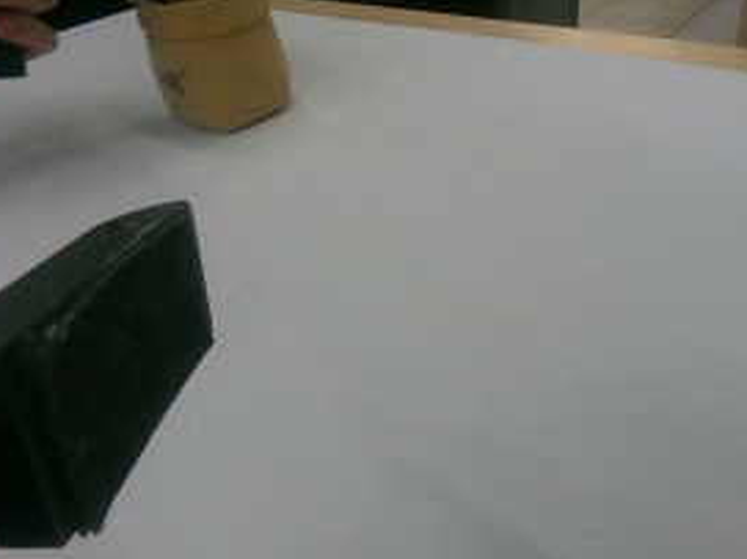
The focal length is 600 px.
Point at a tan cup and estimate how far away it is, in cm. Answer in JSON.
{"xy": [210, 34], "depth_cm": 32.5}
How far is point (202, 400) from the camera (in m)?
0.196
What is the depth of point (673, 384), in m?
0.184
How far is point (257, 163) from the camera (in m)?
0.326
